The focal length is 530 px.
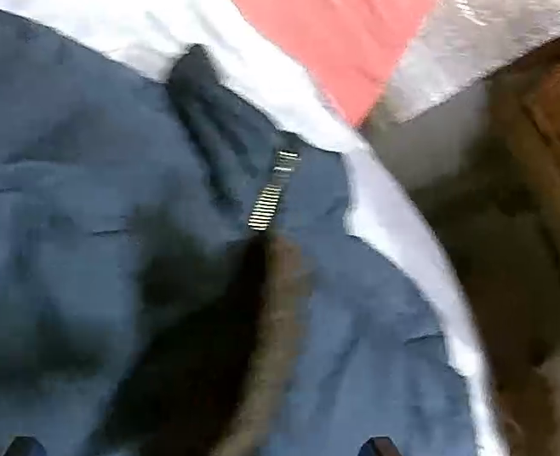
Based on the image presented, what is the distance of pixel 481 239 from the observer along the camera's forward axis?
1.181 m

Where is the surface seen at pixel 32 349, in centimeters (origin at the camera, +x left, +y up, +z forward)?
(8.8, -4.2, 16.8)

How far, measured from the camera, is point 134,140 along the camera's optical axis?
0.893 ft

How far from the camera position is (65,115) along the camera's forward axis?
23.9 centimetres

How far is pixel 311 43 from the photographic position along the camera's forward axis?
0.679 meters

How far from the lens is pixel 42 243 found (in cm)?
19.6

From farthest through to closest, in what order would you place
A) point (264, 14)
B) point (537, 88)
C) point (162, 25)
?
point (537, 88), point (264, 14), point (162, 25)

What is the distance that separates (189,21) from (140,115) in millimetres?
200

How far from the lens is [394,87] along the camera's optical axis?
3.155 feet

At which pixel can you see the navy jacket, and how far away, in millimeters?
[47, 270], 192 millimeters

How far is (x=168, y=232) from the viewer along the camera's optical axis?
0.260m

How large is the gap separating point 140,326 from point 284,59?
477 mm

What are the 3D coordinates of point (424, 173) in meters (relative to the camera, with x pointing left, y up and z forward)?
(-0.326, 0.128, 1.143)

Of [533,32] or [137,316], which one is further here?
[533,32]

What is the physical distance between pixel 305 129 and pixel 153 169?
0.973ft

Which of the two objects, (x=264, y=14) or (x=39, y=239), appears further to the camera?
(x=264, y=14)

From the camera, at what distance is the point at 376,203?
0.626 meters

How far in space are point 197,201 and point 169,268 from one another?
2.26 inches
